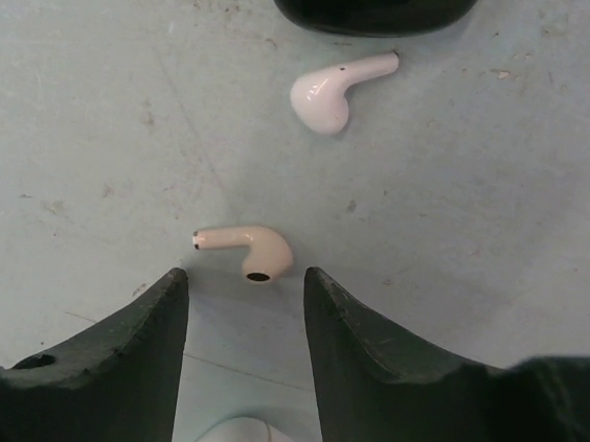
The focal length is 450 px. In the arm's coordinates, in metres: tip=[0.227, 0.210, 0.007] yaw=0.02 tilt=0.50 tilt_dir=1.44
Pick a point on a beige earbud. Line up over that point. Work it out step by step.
Beige earbud: pixel (268, 262)
Spot straight below the gripper: (243, 276)
Gap right in the picture ≈ 0.008 m
Gap up in the picture ≈ 0.006 m
Picture right, in the arm's axes = (cos(yaw), sin(yaw)) = (cos(0.02), sin(0.02)) = (1.000, 0.020)
Picture up, in the arm's axes = (-sin(yaw), cos(yaw)) = (-0.020, 1.000)
Move = gap right × picture right + gap up × picture up = 0.008 × (1.000, 0.020) + 0.006 × (-0.020, 1.000) = (0.008, 0.006) m
New position = tip + move = (0.227, 0.210) + (0.008, 0.006) = (0.235, 0.216) m
Length of the move = √(0.008² + 0.006²) = 0.010 m
Lined up before the move (within 0.02 m)? 0.010 < 0.02, so yes
